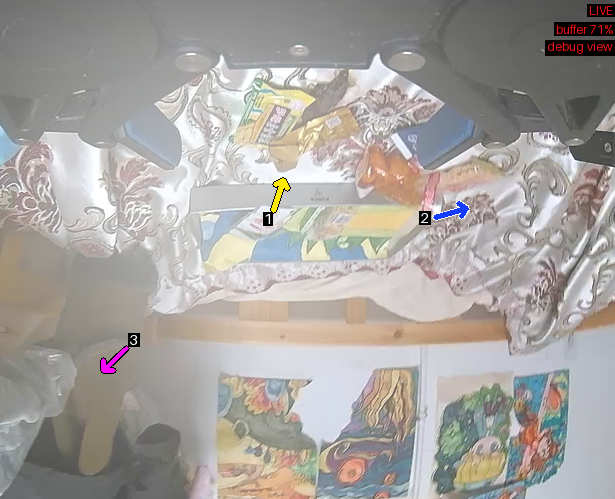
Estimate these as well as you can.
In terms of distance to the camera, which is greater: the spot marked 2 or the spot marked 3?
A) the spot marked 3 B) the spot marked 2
B
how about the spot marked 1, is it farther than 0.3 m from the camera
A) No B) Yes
B
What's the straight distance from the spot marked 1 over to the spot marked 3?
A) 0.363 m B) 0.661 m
A
